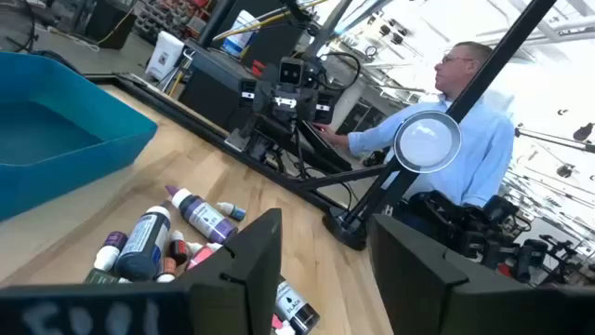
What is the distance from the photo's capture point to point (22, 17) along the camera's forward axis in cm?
215.1

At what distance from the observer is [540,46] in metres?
3.212

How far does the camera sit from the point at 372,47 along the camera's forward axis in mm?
3845

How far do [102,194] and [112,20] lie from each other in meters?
3.579

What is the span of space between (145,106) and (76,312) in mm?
702

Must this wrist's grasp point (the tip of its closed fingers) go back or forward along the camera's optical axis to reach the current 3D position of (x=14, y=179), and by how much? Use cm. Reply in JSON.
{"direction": "forward", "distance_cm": 13.0}

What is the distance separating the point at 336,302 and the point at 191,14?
377.5 cm

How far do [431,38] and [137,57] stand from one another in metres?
3.537

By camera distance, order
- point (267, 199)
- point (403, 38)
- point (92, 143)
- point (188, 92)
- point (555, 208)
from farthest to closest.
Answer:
point (403, 38) → point (555, 208) → point (188, 92) → point (267, 199) → point (92, 143)

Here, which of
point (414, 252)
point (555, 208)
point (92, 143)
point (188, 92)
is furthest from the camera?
point (555, 208)

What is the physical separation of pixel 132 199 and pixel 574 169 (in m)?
3.838

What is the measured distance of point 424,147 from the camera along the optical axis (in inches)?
24.48

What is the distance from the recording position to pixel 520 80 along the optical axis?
3342mm

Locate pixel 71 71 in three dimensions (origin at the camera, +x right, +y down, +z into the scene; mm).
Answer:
(-326, -142, 425)

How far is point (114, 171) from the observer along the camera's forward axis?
37.5cm

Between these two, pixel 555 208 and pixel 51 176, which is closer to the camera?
pixel 51 176

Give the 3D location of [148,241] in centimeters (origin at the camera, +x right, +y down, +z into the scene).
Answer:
(-13.9, 6.5, 27.5)

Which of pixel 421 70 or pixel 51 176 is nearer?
pixel 51 176

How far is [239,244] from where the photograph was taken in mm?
76

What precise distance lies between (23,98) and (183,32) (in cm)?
350.7

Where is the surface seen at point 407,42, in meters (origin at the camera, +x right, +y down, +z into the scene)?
(1.355, -1.612, 3.764)

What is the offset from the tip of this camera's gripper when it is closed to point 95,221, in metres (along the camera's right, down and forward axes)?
(-0.204, 0.029, 0.174)

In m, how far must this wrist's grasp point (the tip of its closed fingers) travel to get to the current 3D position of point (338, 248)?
0.488

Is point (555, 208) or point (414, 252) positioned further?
point (555, 208)

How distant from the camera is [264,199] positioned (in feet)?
1.835

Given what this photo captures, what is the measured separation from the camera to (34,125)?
399 millimetres

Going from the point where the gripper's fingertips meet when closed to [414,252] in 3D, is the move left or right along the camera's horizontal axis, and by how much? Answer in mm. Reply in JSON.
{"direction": "right", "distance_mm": 18}
